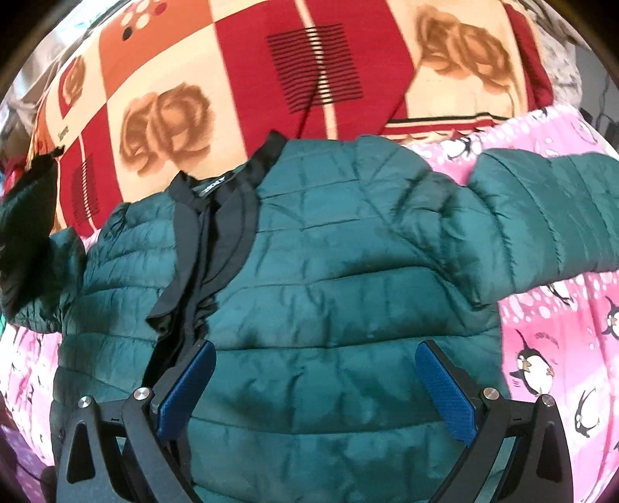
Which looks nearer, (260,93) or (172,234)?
(172,234)

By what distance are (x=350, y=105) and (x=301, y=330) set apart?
0.932 ft

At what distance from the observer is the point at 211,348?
4.06 inches

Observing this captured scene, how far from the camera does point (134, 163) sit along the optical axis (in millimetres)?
292

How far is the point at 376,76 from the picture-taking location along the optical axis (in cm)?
23.0

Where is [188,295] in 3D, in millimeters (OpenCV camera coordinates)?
(-95, 16, 166)

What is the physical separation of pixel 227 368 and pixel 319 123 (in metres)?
0.295

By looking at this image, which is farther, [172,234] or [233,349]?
[172,234]

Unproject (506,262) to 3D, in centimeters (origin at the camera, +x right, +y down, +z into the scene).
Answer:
(11.5, -0.7, 10.6)

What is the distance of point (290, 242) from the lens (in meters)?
0.190

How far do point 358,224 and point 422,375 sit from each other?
0.410 ft

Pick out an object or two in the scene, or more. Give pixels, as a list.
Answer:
- pink penguin blanket [560,348]

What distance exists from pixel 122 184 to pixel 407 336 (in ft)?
1.585

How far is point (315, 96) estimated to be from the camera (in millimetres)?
251

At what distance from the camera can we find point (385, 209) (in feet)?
0.608

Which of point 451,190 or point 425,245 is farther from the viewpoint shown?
point 451,190

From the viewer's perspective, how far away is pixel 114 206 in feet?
1.077

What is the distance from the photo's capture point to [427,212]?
0.532ft
